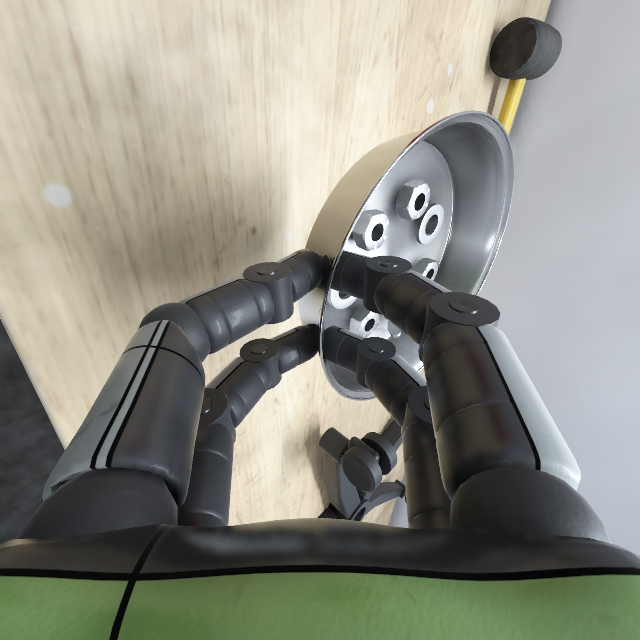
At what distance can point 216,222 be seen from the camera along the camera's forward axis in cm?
21.5

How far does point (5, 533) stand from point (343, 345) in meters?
1.55

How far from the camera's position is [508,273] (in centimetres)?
61.6

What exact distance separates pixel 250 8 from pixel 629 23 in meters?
0.57

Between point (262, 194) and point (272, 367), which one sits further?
point (262, 194)

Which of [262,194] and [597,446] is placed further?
[597,446]

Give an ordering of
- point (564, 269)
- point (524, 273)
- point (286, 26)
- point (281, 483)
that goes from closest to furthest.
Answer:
point (286, 26), point (281, 483), point (564, 269), point (524, 273)

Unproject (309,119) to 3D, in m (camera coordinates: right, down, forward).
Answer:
(-0.008, -0.154, 0.237)

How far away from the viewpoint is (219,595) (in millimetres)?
27

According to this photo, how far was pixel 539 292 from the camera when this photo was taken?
589mm

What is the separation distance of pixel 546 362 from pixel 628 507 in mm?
312

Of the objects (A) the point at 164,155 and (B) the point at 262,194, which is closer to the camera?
(A) the point at 164,155

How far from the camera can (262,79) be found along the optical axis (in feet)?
0.66

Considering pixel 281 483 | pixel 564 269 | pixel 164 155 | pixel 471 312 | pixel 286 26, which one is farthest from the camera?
pixel 564 269

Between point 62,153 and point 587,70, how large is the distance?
0.68m

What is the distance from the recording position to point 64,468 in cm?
4.4

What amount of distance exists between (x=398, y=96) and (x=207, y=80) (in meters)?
0.20

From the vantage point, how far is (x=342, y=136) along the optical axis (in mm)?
268

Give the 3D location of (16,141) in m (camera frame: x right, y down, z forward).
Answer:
(-0.133, -0.078, 0.135)

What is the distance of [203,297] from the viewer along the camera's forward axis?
3.41 inches

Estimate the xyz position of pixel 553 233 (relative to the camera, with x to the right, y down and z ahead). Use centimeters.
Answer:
(41.5, -15.4, 54.7)

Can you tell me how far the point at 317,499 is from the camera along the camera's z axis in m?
0.54

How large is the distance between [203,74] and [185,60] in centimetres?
1.1
